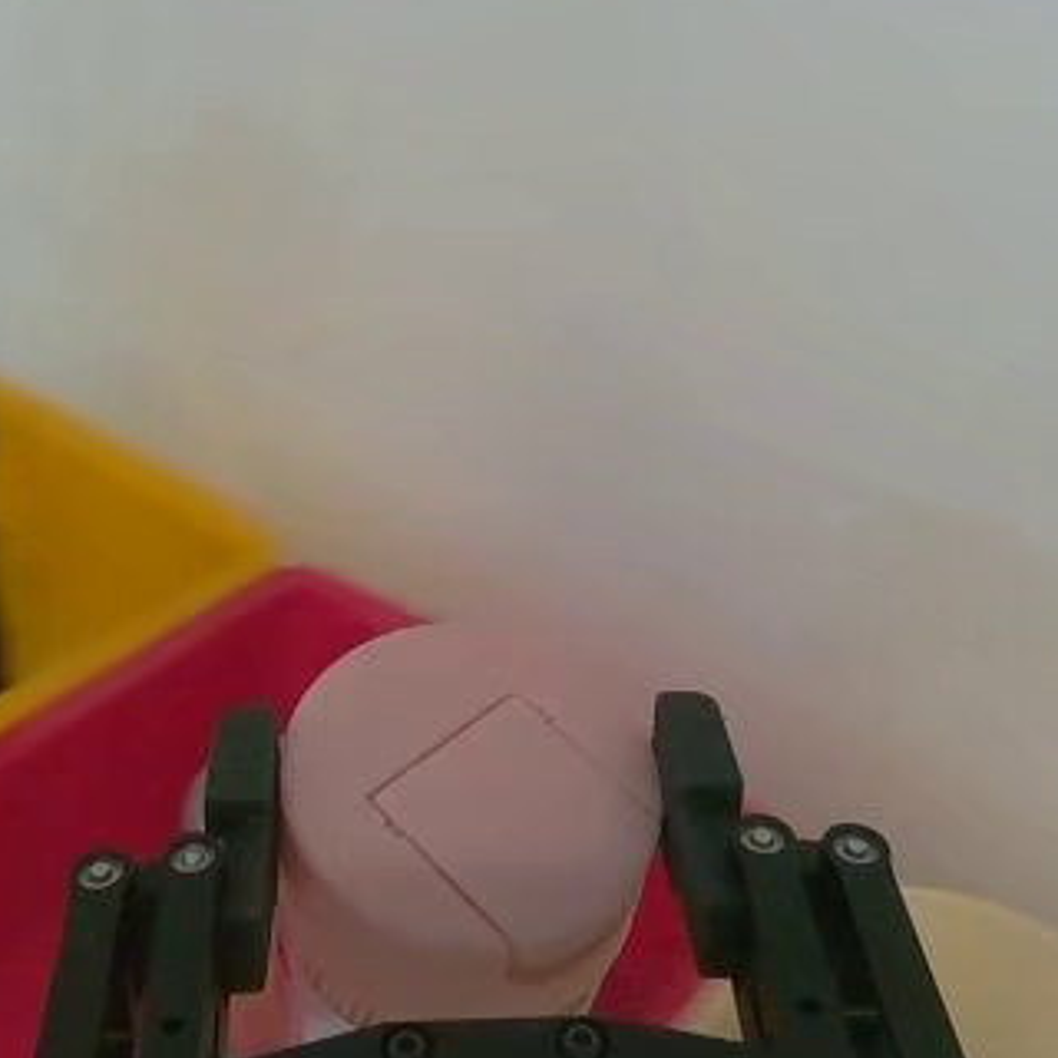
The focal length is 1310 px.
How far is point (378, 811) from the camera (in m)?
0.158
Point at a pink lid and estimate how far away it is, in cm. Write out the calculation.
Location: (467, 778)
Endpoints: (285, 823), (656, 823)
Span in pixels = 656 - 285 = 371 px
Actual span ≈ 4.5 cm
Depth = focal length * actual span / span in pixels = 1310 * 4.5 / 371 = 15.9 cm
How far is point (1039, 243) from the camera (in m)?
0.291
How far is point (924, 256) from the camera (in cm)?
31.1
